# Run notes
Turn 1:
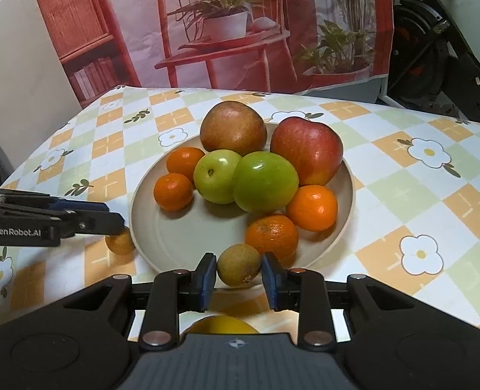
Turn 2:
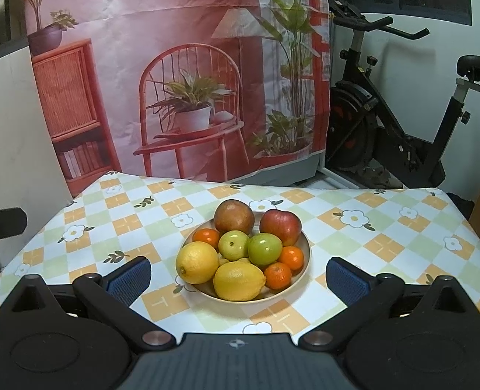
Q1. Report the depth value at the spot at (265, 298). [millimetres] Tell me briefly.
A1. Approximately 350 mm.

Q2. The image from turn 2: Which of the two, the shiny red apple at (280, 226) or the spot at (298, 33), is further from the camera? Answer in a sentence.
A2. The spot at (298, 33) is the more distant one.

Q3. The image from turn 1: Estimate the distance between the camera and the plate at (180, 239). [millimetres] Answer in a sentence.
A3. Its depth is about 230 mm.

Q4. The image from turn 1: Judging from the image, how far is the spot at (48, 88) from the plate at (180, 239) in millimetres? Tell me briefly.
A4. approx 1121 mm

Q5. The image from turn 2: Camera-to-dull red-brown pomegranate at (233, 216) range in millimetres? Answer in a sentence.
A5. That's 423 mm.

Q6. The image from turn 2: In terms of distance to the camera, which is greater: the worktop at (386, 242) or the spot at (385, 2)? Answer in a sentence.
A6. The spot at (385, 2) is further.

